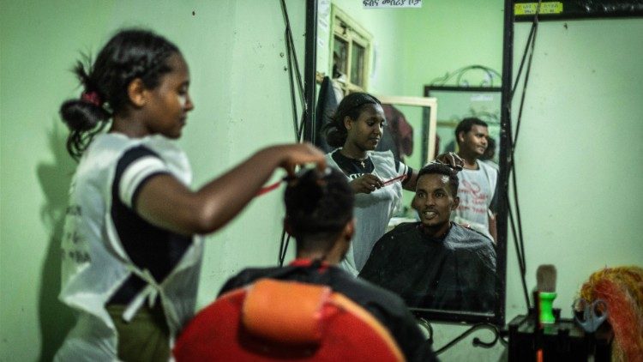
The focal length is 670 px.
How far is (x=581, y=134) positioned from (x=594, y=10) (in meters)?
0.42

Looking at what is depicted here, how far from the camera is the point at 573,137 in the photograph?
2338 millimetres

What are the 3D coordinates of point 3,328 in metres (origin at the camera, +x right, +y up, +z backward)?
(-0.85, -0.39, -1.80)

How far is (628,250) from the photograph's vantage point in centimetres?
229

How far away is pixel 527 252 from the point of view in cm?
239

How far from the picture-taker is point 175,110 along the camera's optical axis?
52.8 inches

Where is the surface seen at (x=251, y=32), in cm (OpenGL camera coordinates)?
(-25, 53, -240)

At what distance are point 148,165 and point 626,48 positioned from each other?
178cm

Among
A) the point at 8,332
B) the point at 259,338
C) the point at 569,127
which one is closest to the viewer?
the point at 259,338

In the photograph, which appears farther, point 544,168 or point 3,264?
point 544,168

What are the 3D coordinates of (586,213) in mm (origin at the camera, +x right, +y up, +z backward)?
(917, -111, -2330)

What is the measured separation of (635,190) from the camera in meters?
2.28

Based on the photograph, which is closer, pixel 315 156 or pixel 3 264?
pixel 315 156

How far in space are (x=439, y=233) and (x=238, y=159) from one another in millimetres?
779

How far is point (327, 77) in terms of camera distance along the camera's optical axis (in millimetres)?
2629

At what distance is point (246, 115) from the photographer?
2.38 m

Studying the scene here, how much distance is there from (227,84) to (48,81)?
2.02 ft

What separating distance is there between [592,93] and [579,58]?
131 millimetres

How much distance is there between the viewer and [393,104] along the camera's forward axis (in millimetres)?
2520

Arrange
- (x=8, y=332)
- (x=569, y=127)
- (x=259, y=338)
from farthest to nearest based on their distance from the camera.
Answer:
1. (x=569, y=127)
2. (x=8, y=332)
3. (x=259, y=338)

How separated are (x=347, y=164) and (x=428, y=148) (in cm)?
31

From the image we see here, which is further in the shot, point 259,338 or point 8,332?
point 8,332

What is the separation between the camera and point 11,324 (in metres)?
1.82
